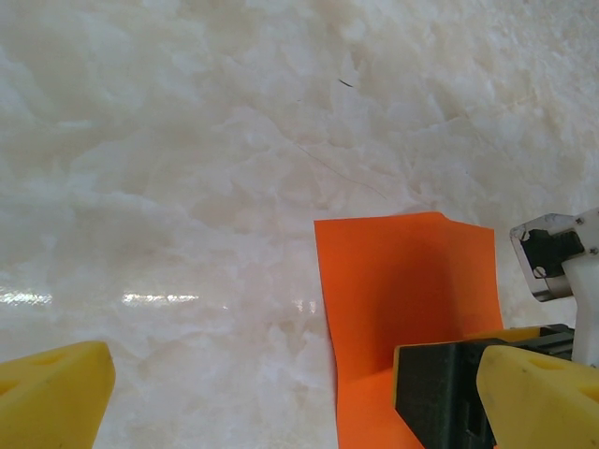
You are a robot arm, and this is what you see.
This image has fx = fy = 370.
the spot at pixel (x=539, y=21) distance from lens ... 400 mm
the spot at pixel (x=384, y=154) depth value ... 263 mm
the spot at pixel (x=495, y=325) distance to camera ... 299 mm
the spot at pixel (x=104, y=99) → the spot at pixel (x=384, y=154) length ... 178 mm
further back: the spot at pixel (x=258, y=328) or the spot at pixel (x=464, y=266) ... the spot at pixel (x=464, y=266)
